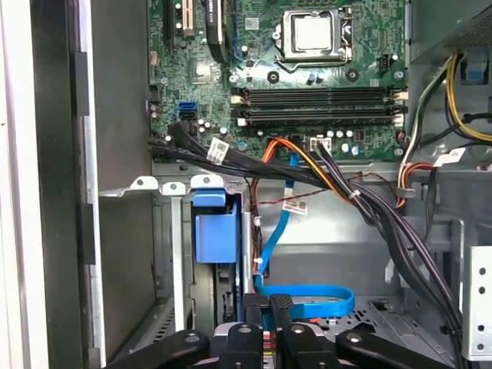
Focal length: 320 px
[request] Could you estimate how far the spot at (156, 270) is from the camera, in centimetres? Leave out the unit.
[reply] 32.7
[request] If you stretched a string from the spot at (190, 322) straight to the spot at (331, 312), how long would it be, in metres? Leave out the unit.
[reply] 0.079
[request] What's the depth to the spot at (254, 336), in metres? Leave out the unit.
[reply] 0.108
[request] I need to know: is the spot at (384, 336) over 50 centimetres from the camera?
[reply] nope
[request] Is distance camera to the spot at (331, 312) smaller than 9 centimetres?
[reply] nope
